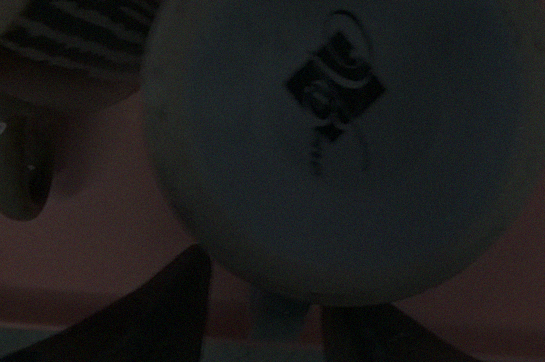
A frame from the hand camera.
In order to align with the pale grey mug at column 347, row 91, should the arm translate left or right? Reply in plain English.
Going by the photo, right.
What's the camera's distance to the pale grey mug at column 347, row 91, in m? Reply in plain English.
0.09 m, roughly.
